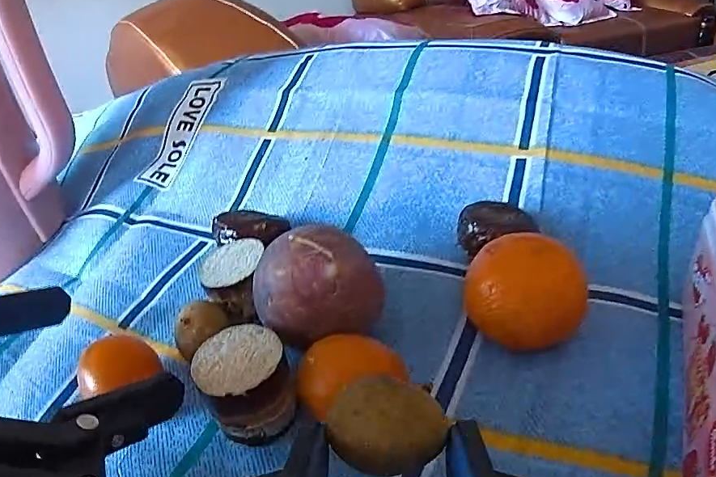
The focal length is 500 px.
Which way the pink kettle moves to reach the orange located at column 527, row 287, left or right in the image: right.
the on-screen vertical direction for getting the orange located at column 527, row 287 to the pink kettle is up
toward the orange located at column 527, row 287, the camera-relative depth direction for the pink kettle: closer
